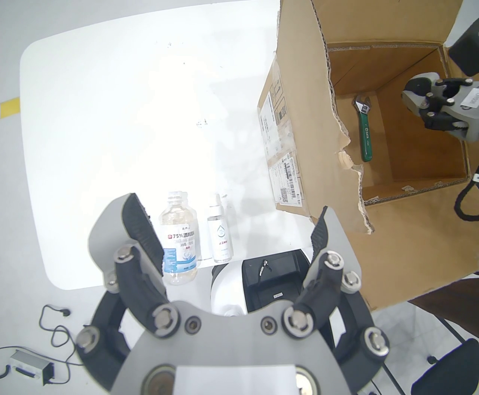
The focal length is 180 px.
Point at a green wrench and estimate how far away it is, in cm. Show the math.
Location: (363, 107)
Opposite edges: (361, 100), (363, 160)
Size in the image = √((363 - 361)² + (160 - 100)²) = 60 px
Physical size ≈ 14.2 cm
Depth = focal length × physical size / size in the image = 180 × 14.2 / 60 = 42.6 cm
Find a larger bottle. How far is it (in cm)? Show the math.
Location: (177, 220)
Opposite edges: (175, 191), (179, 284)
Size in the image = √((179 - 175)² + (284 - 191)²) = 93 px
Physical size ≈ 17.8 cm
Depth = focal length × physical size / size in the image = 180 × 17.8 / 93 = 34.5 cm
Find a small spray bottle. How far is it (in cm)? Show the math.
Location: (222, 246)
Opposite edges: (213, 193), (224, 262)
Size in the image = √((224 - 213)² + (262 - 193)²) = 70 px
Physical size ≈ 14.7 cm
Depth = focal length × physical size / size in the image = 180 × 14.7 / 70 = 37.8 cm
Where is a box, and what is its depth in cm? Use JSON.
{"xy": [368, 47], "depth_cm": 25.1}
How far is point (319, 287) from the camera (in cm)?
7.2
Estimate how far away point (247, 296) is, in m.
0.704
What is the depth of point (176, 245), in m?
0.330
